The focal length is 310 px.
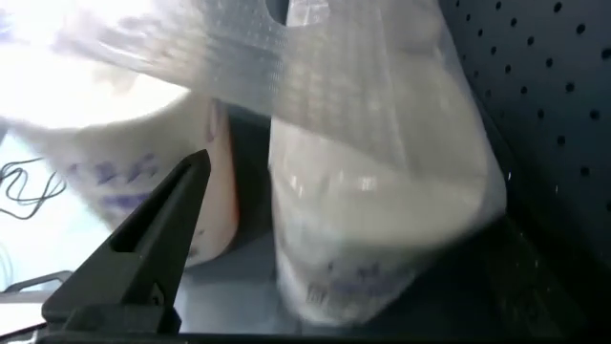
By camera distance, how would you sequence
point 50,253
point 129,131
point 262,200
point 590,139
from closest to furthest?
1. point 129,131
2. point 590,139
3. point 262,200
4. point 50,253

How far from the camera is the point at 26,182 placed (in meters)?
1.163

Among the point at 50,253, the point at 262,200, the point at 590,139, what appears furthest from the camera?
the point at 50,253

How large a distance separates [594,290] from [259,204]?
222 millimetres

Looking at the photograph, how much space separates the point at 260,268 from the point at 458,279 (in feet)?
0.474

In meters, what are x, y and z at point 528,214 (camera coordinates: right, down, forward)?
(0.160, 0.030, 0.221)

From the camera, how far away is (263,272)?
224 millimetres

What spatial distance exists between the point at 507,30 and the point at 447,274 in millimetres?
189

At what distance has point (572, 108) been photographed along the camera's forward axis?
7.42 inches

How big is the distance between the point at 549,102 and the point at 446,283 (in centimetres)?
14.0

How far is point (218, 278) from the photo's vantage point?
0.221 metres

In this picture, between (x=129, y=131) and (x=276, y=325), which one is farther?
(x=276, y=325)

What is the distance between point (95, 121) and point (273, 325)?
164mm

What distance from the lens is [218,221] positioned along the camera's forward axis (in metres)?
0.192

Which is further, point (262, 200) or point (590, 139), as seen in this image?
point (262, 200)

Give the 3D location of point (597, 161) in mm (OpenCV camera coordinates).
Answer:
(167, -6, 177)

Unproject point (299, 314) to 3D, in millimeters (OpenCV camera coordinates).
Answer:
(-3, 93, 204)

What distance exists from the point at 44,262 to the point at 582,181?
1332 mm

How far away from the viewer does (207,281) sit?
220mm

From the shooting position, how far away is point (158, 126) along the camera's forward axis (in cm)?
10.7

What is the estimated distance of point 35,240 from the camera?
3.419 feet

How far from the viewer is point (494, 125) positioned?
0.257 m
